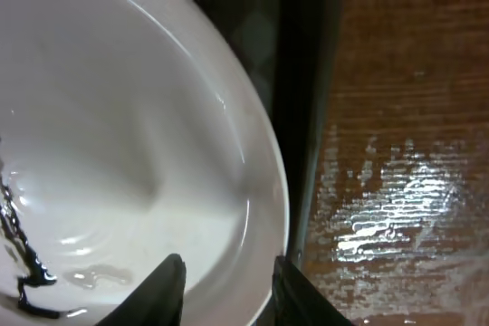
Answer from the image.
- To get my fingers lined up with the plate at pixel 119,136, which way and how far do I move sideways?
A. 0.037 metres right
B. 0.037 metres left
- B
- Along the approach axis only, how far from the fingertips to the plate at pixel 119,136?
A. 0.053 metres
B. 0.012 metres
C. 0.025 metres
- C
